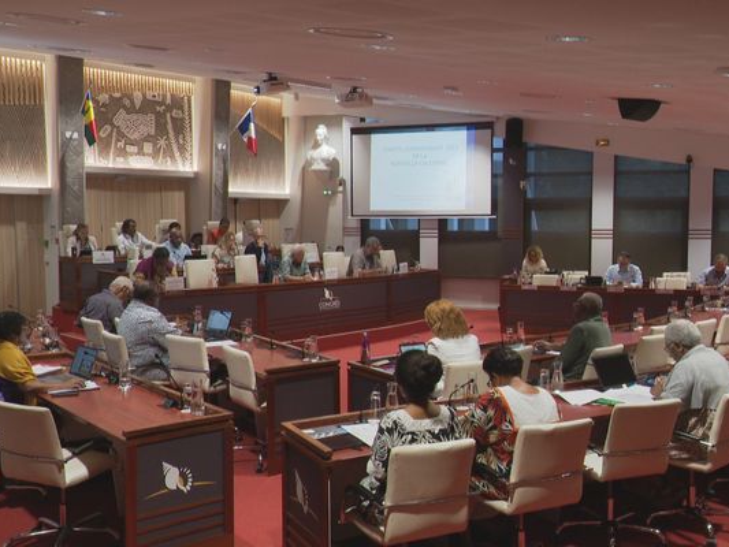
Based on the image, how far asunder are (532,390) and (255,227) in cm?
803

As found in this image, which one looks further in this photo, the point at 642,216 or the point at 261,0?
the point at 642,216

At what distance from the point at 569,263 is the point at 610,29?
34.6 feet

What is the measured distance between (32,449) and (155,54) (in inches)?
180

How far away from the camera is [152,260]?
8.18m

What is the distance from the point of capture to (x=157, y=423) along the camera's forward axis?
3906mm

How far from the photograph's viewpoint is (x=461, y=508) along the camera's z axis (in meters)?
3.42

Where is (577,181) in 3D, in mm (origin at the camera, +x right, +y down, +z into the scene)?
(3676, -1591, 13951)

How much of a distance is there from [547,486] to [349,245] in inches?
497

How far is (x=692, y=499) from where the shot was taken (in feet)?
14.6

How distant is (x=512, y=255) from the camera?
14.2 meters

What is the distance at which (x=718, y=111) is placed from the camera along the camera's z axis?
26.0 ft

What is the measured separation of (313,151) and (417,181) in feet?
7.98

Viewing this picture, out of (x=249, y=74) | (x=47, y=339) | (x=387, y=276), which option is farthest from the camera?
(x=387, y=276)

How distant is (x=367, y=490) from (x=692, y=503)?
213 cm

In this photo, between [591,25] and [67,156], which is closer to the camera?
[591,25]

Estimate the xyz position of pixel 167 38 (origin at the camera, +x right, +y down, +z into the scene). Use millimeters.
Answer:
(-1431, -1706, 5956)

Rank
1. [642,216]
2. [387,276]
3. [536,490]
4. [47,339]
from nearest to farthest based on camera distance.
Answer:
1. [536,490]
2. [47,339]
3. [387,276]
4. [642,216]

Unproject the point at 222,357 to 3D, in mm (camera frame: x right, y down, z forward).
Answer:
(-1062, 628, 6108)

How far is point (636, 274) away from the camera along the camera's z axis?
35.5 ft

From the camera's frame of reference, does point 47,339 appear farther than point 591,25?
Yes

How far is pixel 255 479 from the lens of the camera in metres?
5.43

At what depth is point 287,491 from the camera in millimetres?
3927
